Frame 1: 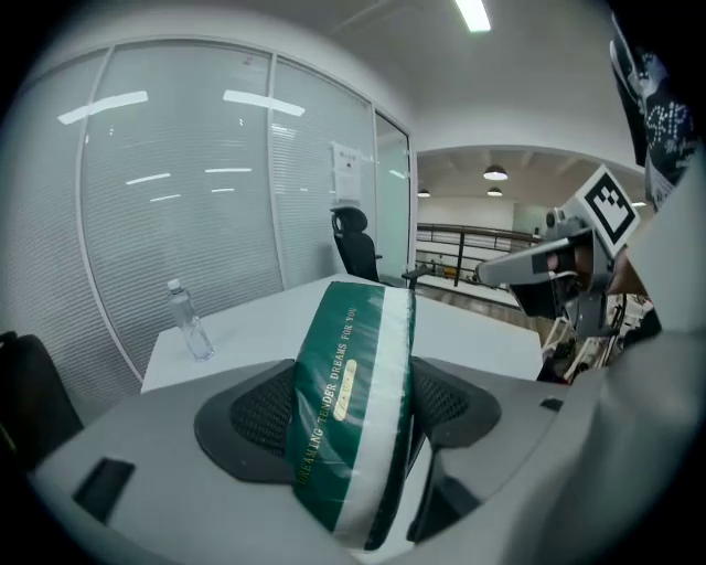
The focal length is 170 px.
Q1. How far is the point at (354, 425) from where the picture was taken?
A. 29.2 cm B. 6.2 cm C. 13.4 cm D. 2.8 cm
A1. B

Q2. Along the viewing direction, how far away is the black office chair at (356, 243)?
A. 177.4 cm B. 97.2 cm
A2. B

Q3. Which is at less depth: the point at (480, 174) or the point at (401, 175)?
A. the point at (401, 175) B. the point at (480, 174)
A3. A

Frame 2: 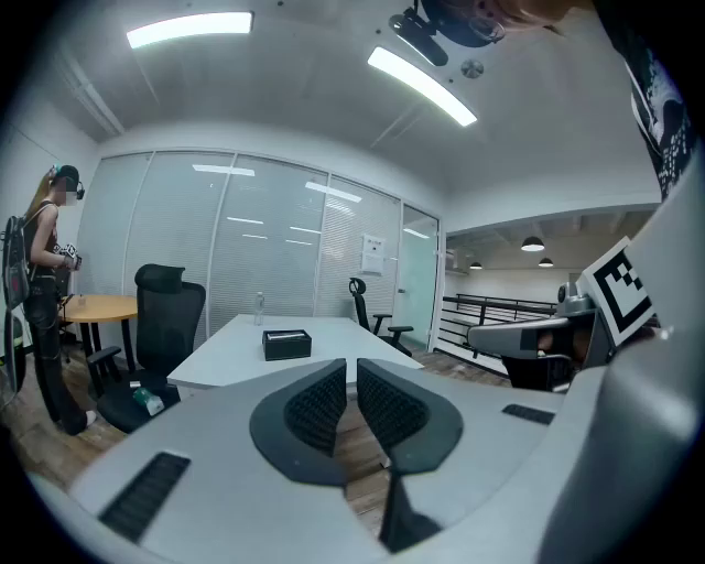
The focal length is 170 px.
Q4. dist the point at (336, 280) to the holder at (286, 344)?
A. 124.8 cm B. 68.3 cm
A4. A

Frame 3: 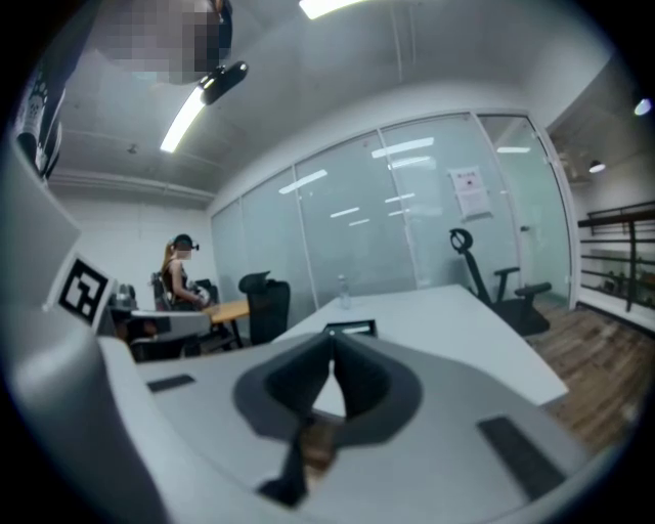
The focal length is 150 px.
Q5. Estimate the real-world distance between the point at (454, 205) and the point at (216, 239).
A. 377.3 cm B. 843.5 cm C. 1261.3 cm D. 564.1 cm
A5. A

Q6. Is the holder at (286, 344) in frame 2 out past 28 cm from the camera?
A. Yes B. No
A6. A

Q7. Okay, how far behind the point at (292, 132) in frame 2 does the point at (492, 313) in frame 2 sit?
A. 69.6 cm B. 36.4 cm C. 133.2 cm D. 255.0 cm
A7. A

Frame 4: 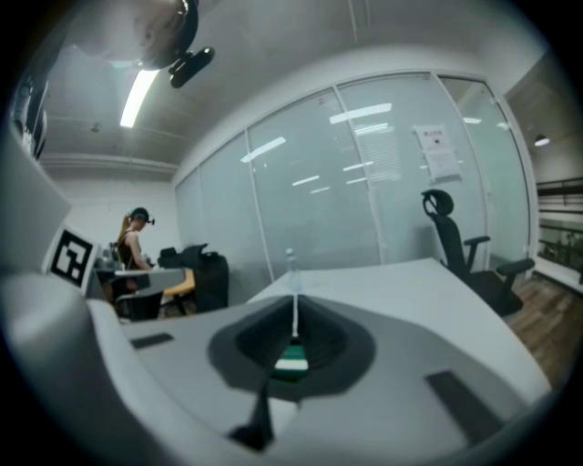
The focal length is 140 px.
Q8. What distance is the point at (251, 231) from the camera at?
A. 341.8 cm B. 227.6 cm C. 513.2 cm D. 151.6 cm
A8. D

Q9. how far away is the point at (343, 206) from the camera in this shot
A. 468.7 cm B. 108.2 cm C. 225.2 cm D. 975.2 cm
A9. B

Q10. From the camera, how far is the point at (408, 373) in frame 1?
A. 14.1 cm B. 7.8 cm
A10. B

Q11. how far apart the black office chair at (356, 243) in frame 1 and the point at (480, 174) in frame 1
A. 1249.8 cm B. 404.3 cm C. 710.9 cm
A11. B

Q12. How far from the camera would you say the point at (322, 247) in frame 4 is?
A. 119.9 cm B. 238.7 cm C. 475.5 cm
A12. A

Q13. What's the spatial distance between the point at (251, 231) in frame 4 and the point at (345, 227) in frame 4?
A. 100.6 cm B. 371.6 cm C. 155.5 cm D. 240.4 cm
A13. A

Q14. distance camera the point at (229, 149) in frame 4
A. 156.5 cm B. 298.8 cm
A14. A

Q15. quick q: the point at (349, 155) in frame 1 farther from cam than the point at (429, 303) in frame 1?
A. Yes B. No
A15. A

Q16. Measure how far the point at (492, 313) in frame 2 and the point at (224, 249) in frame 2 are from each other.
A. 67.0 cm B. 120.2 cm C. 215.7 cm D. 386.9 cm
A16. D

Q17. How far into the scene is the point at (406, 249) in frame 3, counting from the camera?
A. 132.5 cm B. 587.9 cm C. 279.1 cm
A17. A

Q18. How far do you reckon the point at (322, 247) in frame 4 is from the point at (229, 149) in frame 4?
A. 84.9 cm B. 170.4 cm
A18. B

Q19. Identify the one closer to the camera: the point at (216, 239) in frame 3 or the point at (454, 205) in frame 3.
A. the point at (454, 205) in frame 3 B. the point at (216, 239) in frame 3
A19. A

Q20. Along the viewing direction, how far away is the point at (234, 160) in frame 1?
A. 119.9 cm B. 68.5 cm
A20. B

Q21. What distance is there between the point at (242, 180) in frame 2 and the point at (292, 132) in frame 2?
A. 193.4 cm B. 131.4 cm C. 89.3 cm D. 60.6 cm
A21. C

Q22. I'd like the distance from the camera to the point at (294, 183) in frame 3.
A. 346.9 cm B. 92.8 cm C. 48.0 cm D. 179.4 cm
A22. D

